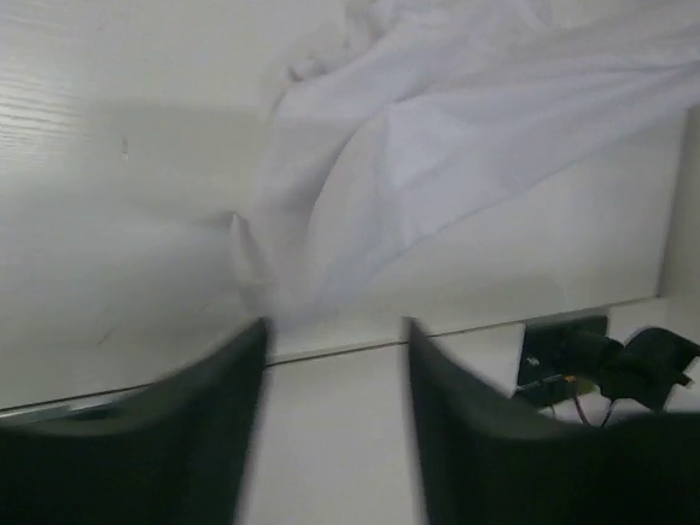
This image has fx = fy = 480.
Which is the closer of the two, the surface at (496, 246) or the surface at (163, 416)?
The surface at (163, 416)
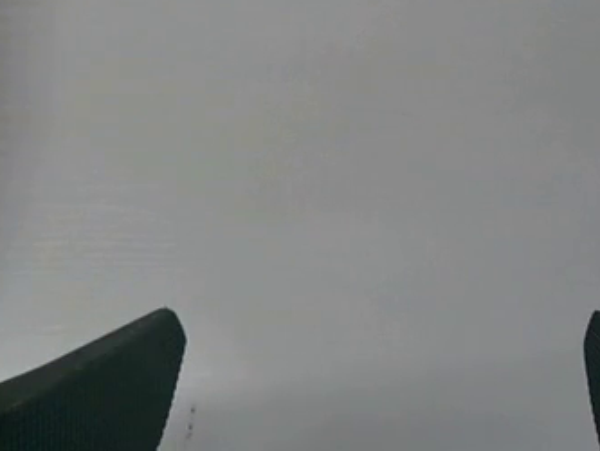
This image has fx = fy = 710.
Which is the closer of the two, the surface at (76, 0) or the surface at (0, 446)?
The surface at (0, 446)
